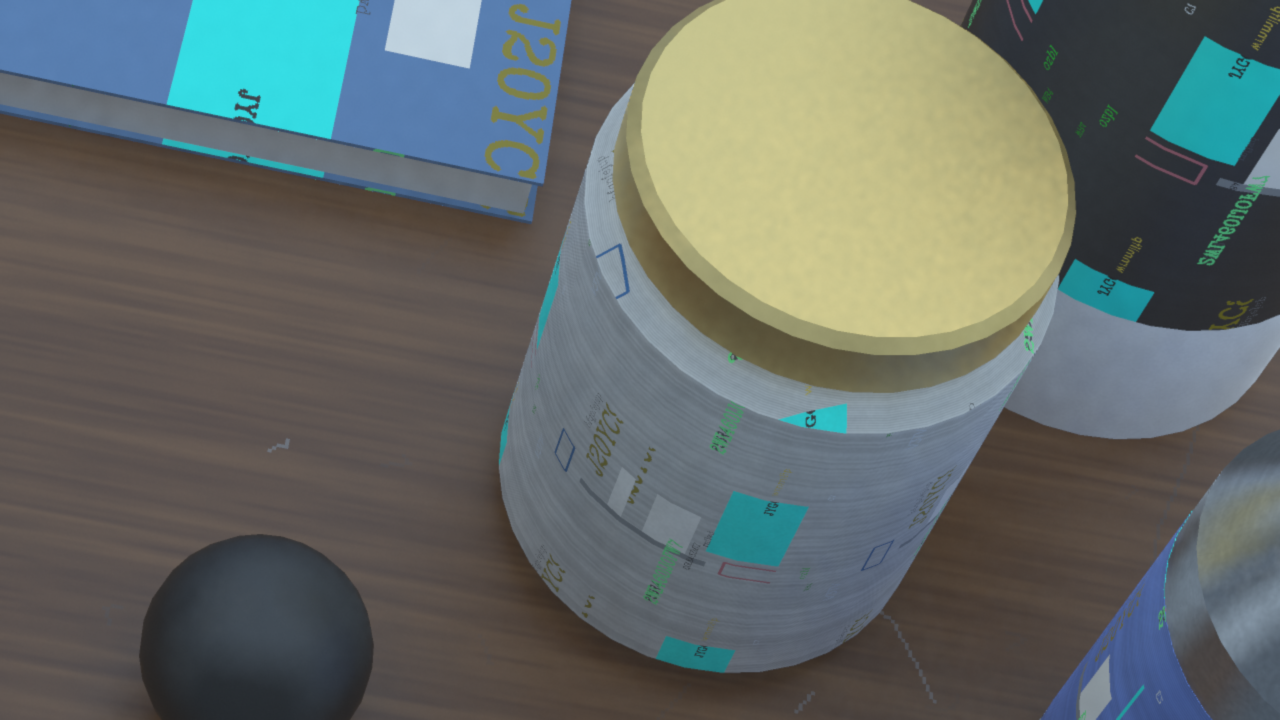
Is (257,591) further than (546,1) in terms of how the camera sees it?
No

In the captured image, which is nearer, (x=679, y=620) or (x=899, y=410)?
(x=899, y=410)

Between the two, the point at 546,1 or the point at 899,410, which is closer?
the point at 899,410

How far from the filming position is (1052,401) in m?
0.567

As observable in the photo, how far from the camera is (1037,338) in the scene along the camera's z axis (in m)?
0.469

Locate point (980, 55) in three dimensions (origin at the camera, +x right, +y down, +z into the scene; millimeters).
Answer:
(57, -51, 475)

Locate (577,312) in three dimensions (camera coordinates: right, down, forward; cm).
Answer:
(-1.0, -0.8, 47.4)

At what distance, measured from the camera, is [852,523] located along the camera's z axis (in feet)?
1.571

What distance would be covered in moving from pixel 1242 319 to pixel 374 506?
169mm

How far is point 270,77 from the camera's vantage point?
56.4 centimetres

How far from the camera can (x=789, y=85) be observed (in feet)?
1.518

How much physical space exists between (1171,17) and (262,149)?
186mm

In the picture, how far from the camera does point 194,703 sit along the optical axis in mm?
471

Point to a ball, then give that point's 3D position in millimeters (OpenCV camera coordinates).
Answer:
[256, 635], at (-63, 45, 468)

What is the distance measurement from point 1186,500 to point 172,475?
0.662ft

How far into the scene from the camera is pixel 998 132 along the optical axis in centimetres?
46.7

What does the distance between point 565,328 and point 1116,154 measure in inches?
4.21

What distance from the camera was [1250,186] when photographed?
0.505 m
